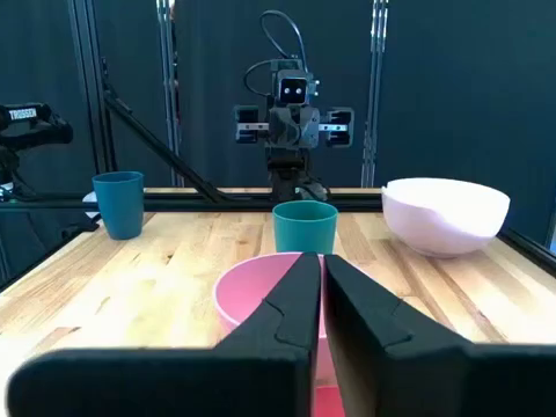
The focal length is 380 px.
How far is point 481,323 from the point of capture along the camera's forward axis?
1.330 ft

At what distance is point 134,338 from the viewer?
0.387m

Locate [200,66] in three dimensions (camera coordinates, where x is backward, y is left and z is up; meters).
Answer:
(-1.791, 0.367, 0.676)

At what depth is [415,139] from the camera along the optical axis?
1.771 meters

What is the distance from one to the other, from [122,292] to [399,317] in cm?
47.2

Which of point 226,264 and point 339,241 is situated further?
point 339,241

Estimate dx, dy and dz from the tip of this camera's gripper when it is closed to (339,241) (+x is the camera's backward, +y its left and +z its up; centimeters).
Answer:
(-52.7, -9.3, -3.7)

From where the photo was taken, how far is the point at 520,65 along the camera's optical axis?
163.0 centimetres

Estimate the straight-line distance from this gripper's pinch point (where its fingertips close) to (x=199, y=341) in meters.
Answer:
0.313

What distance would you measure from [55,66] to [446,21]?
5.717 feet

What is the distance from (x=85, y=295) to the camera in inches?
18.40

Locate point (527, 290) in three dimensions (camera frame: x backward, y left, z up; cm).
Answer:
(-47.2, -32.2, -10.5)

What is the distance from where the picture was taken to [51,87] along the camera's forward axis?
171.7 cm

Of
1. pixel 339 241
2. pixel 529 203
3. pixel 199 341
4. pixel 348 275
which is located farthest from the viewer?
pixel 529 203

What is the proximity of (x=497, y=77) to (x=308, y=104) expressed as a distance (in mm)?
1479

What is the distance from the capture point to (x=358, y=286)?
0.081 m

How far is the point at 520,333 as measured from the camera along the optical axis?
38.9 cm

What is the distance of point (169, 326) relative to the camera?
408mm

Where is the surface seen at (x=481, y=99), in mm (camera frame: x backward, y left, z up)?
(-1686, -931, 502)

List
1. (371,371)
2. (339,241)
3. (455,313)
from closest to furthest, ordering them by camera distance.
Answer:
(371,371)
(455,313)
(339,241)

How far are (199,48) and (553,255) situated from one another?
1.668 m

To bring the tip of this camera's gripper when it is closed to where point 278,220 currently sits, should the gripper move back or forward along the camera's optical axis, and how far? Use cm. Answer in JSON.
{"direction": "forward", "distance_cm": 34.1}

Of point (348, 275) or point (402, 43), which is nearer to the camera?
point (348, 275)

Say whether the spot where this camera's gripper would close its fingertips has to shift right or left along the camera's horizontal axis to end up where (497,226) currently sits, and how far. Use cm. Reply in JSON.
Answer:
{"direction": "right", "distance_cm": 30.5}

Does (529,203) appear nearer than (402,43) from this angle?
No

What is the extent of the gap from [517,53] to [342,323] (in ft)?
6.517

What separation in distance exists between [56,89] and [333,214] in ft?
5.739
